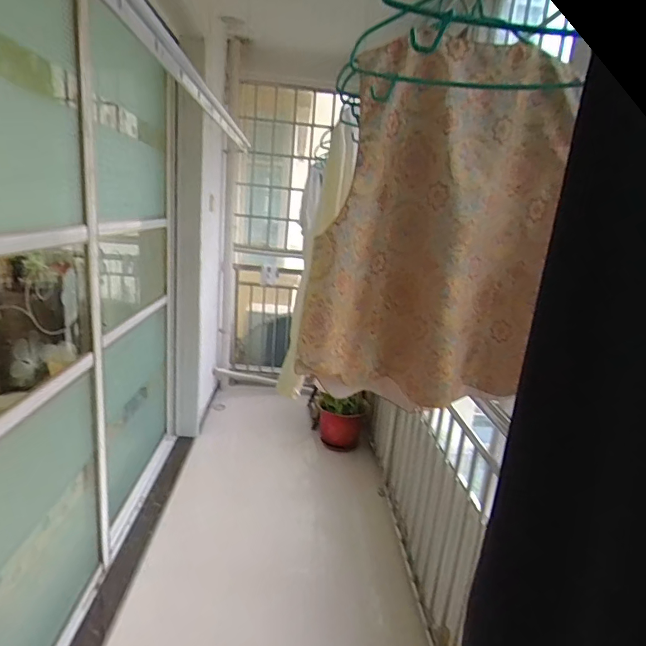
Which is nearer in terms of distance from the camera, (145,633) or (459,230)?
(459,230)

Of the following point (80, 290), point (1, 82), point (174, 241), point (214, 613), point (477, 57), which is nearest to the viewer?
point (477, 57)

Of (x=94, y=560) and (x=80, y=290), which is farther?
(x=94, y=560)

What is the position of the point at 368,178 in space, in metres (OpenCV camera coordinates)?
(0.067, -0.214, 0.658)

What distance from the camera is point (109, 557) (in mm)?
1930

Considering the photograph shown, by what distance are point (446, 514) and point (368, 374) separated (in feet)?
3.930

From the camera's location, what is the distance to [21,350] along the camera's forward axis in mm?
1219

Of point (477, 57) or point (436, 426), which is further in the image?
point (436, 426)

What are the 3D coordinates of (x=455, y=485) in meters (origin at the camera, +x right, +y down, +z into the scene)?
(0.496, 0.609, 1.667)

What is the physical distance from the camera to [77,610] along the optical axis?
1.639 metres

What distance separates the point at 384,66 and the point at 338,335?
0.391m

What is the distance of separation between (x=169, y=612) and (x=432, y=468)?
143.0cm

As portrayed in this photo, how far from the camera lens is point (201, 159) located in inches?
105.28

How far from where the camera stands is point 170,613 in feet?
6.913

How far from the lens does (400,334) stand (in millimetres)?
741

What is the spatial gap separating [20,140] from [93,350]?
0.733 m

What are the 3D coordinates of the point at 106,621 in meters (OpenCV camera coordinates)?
(-0.882, 1.218, 1.811)

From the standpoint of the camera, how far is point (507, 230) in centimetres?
71.0

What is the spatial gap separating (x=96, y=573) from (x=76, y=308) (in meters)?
1.095

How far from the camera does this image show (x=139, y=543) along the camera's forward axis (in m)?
2.161

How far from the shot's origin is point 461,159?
0.645 metres

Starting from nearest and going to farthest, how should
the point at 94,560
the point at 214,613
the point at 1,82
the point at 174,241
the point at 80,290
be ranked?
the point at 1,82 < the point at 80,290 < the point at 94,560 < the point at 214,613 < the point at 174,241

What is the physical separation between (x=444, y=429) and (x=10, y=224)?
1774 millimetres
